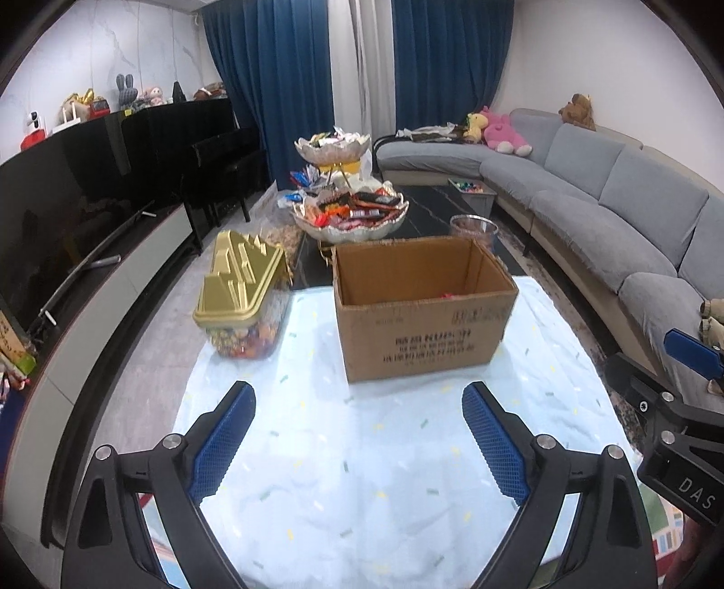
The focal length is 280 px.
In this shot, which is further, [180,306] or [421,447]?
[180,306]

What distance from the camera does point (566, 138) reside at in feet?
4.353

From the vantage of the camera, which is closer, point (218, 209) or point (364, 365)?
point (364, 365)

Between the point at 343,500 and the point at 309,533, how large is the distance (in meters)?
0.061

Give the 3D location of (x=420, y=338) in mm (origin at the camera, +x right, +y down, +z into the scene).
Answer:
(78, 38, 344)

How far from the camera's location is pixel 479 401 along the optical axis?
96 mm

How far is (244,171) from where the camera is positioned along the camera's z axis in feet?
6.061

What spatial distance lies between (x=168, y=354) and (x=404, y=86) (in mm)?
2755

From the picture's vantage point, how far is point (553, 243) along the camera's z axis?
3.486ft

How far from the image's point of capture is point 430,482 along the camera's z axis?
0.282 metres

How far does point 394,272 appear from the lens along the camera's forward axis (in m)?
0.447

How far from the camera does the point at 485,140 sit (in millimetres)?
1968

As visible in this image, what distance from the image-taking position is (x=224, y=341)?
42.3 cm

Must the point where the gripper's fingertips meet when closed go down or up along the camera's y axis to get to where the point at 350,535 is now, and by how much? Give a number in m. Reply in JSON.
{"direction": "down", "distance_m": 0.224}

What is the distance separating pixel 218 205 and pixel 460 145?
1986 millimetres

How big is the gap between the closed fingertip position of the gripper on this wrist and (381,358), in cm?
24.0

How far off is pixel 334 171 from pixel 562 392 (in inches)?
39.35

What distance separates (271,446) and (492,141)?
101.08 inches

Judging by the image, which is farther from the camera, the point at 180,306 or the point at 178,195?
the point at 178,195

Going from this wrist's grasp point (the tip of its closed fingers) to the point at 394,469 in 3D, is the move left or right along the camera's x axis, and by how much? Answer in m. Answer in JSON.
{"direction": "right", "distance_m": 0.044}

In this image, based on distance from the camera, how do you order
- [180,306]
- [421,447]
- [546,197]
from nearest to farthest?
1. [421,447]
2. [546,197]
3. [180,306]

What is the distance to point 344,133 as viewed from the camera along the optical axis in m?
0.669

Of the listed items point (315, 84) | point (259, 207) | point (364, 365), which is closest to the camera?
point (364, 365)

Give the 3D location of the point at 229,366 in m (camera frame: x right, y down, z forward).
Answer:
(-0.221, 0.101, 0.435)

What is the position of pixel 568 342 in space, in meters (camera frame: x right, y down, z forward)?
(0.395, 0.065, 0.414)

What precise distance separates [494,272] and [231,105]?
2.893m

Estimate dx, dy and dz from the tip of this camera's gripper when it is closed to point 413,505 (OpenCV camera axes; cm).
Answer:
(6.4, 19.7, 13.2)
